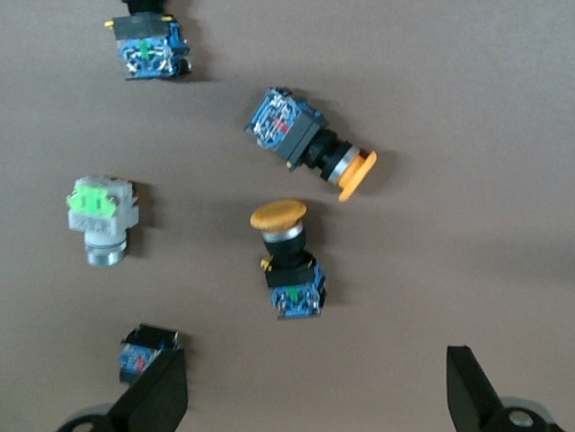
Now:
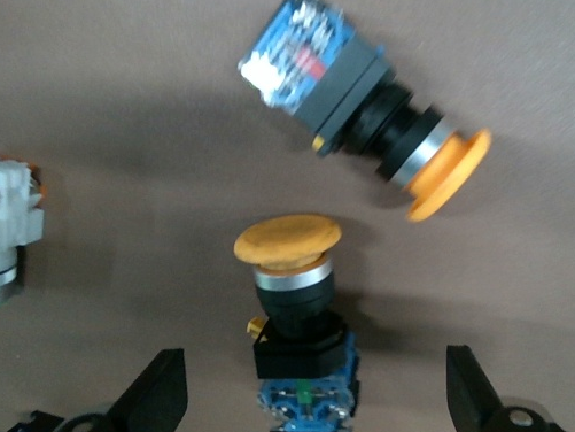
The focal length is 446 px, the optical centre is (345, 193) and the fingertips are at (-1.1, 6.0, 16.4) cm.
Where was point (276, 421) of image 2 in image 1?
[280, 312]
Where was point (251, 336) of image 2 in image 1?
[263, 267]
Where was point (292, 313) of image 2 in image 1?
[283, 253]
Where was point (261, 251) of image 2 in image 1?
[264, 221]
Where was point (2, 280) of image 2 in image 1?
[121, 247]
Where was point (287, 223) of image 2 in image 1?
[277, 205]
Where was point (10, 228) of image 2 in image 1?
[125, 218]
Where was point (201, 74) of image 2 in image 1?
[222, 126]
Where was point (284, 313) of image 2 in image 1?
[279, 253]
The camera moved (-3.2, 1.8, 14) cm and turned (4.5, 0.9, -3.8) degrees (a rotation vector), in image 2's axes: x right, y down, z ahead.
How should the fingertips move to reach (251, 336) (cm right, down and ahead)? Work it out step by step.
In image 1: (263, 267)
Lens distortion: small
Corrected for the turn = (263, 267) rotated by (-4.5, -0.9, 3.8) degrees = (248, 298)
Shift in y = 298 - 336 = -38 px
Pixels from centre = 298 - 193 = 105 px
Depth = (focal length × move down - pixels from centre × move ahead) / shift = (446 × 1.8 - 105 × 14) / (-38) = (802.8 - 1470) / (-38) = -667.2 / (-38) = 17.6 cm
Right of the camera = (x - centre x) × depth / focal length = (251 - 345) × 17.6 / 446 = -3.7 cm
Down from the camera = (y - centre y) × depth / focal length = (336 - 193) × 17.6 / 446 = 5.6 cm
From the fingertips = (right, down, depth) - fingertips = (-3.7, 5.6, 17.6) - (-1.1, 6.0, 16.4) = (-2.6, -0.4, 1.2) cm
If I closed now, would that point be between the fingertips? maybe
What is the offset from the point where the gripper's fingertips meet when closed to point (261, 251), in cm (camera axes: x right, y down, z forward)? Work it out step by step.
In image 1: (264, 221)
Lens distortion: small
Corrected for the turn = (264, 221) rotated by (-4.5, -0.9, 3.8) degrees = (253, 251)
Shift in x = 253 - 261 = -8 px, too small to triangulate
Depth by eye ≈ 15.0 cm
Right of the camera = (x - centre x) × depth / focal length = (261 - 345) × 15.0 / 446 = -2.8 cm
Down from the camera = (y - centre y) × depth / focal length = (251 - 193) × 15.0 / 446 = 2.0 cm
From the fingertips = (right, down, depth) - fingertips = (-2.8, 2.0, 15.0) - (-1.1, 6.0, 16.4) = (-1.7, -4.0, -1.4) cm
If I closed now, would that point be between the fingertips? no
